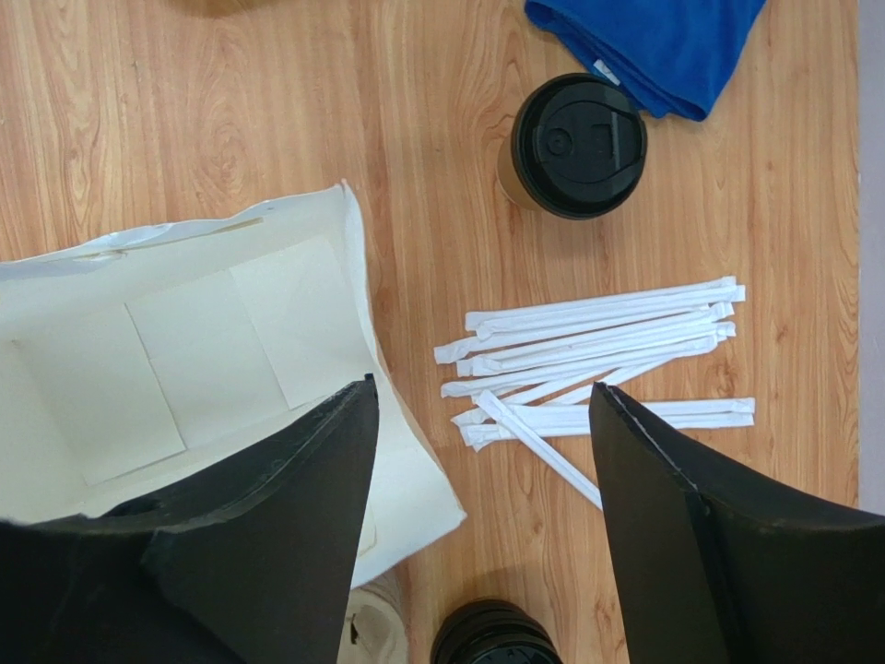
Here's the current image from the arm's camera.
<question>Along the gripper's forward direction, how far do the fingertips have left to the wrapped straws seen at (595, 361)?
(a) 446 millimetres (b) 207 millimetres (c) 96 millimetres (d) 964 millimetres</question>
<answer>b</answer>
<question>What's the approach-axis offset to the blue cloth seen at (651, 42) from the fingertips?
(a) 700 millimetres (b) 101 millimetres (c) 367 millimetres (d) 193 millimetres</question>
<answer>c</answer>
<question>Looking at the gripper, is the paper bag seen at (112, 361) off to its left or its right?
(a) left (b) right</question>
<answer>a</answer>
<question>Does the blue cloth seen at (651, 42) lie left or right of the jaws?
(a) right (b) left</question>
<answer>a</answer>
